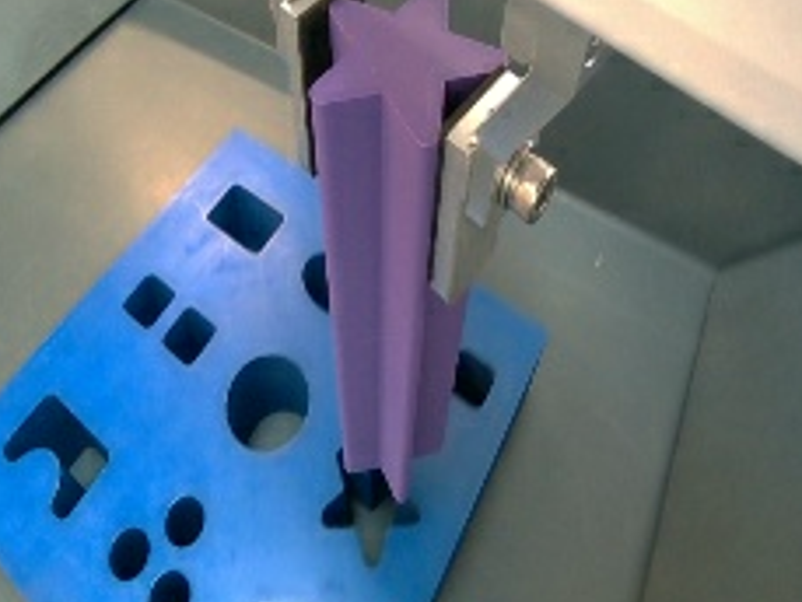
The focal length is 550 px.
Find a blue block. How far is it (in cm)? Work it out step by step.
Position in the image: (120, 484)
Edge pixels: (44, 344), (433, 600)
Size in the image = sqrt((433 - 44)**2 + (600 - 344)**2) = 466 px
True size ~ 23.0 cm
Depth = focal length * true size / size in the image = 550 * 23.0 / 466 = 27.1 cm
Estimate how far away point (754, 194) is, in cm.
33.6
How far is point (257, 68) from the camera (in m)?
0.486
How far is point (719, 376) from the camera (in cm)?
31.7
